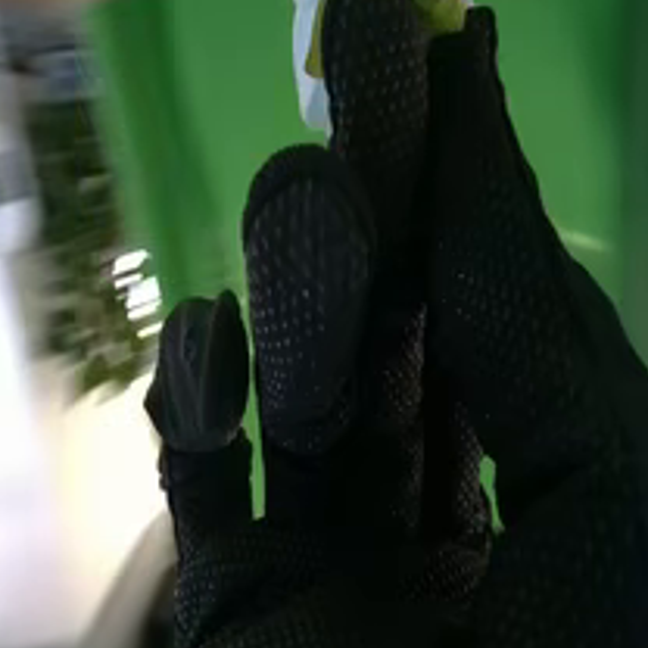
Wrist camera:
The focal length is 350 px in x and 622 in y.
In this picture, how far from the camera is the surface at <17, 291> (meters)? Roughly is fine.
2.14 meters
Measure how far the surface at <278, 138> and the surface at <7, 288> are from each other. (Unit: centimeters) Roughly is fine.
201 centimeters
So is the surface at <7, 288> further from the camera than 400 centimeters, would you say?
No
